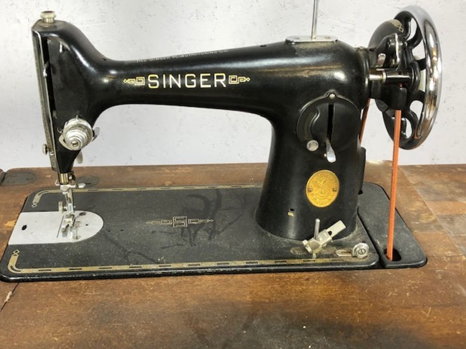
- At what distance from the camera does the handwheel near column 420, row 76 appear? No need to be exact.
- 91 centimeters
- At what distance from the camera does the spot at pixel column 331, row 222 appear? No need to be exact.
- 98 centimeters
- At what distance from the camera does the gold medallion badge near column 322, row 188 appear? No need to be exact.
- 96 centimeters
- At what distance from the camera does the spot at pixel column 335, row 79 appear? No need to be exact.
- 92 centimeters
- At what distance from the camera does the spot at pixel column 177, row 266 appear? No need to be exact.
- 94 centimeters
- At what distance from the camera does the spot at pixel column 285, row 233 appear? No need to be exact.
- 98 centimeters
